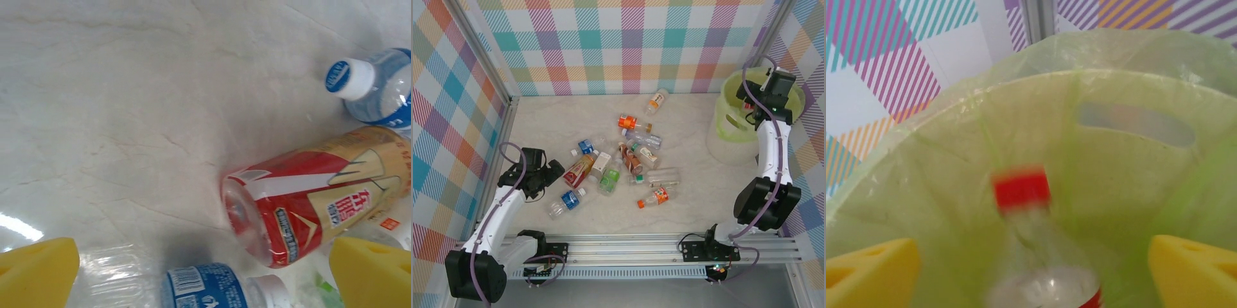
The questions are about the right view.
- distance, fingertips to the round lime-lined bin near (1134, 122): 137 millimetres
